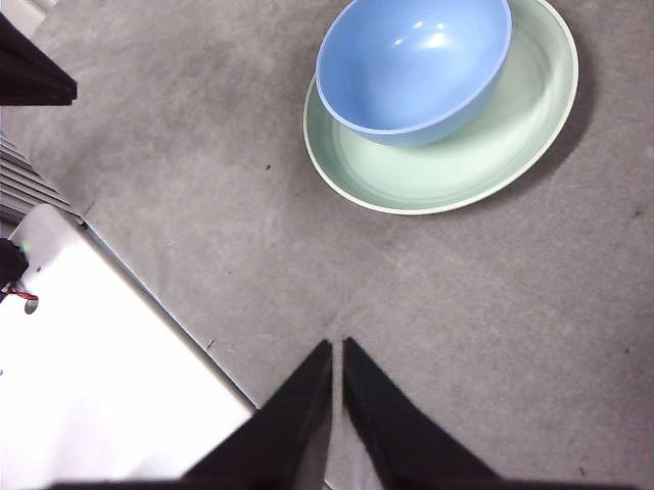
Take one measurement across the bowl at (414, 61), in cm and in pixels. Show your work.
Physical size ≈ 12.9 cm
Opposite edges: (315, 73), (498, 73)
Apparent size = 498 − 315 = 183 px
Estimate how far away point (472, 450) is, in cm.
27.6
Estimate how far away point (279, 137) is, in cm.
41.3
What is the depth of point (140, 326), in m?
0.40
